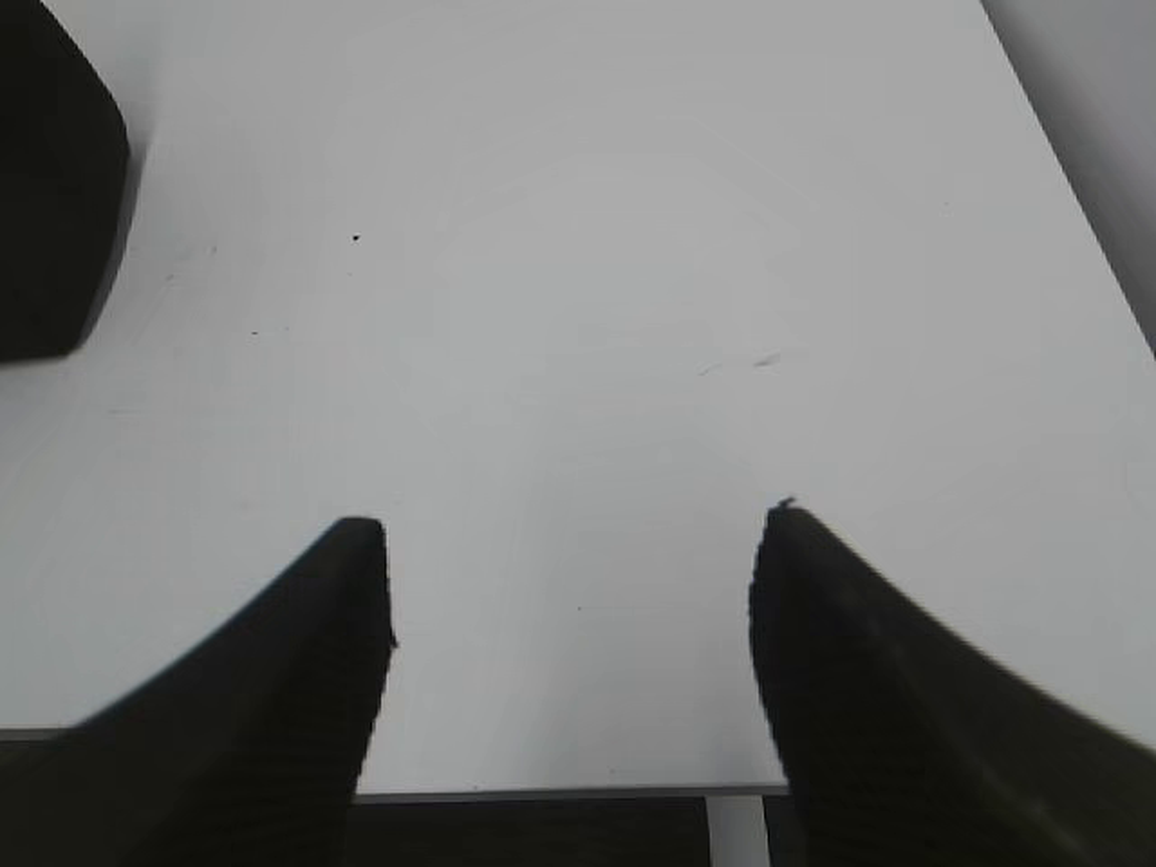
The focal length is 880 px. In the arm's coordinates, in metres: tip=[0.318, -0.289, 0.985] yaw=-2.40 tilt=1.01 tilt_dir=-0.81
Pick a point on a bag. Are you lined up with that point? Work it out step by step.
Bag: pixel (56, 179)
Going straight down, the gripper lands at: (582, 832)
Offset right in the image ≈ -0.232 m
Offset up in the image ≈ 0.265 m
Image right, in the arm's axes = (cos(yaw), sin(yaw)) = (cos(-2.40), sin(-2.40)) = (-0.737, -0.675)
Image up, in the arm's axes = (-sin(yaw), cos(yaw)) = (0.675, -0.737)
Move = offset right × image right + offset up × image up = -0.232 × (-0.737, -0.675) + 0.265 × (0.675, -0.737) = (0.350, -0.039) m
New position = tip + move = (0.318, -0.289) + (0.350, -0.039) = (0.668, -0.328) m
Distance to move = √(0.350² + (-0.039)²) = 0.352 m
Lined up (within 0.02 m)? 0.352 ≥ 0.02, so no
